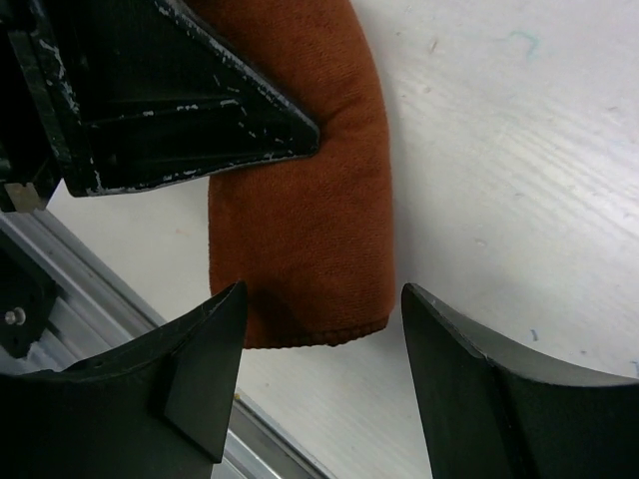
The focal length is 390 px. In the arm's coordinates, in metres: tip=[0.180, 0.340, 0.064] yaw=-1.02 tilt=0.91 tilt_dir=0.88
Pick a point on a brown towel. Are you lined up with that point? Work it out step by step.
Brown towel: pixel (301, 229)
Where the gripper would land, going straight down: (328, 291)
Offset right in the image ≈ -0.011 m
Offset up in the image ≈ 0.024 m
Image right, in the arm's axes = (cos(yaw), sin(yaw)) = (cos(-1.02), sin(-1.02)) = (0.523, -0.852)
Image up, in the arm's axes = (-sin(yaw), cos(yaw)) = (0.852, 0.523)
Move = offset right · image right + offset up · image up = -0.011 · (0.523, -0.852) + 0.024 · (0.852, 0.523) = (0.015, 0.022) m
Target = tip + move = (0.180, 0.340) + (0.015, 0.022) = (0.195, 0.362) m
Length of the move = √(0.015² + 0.022²) = 0.027 m
Lined up (within 0.02 m)? 0.027 ≥ 0.02, so no
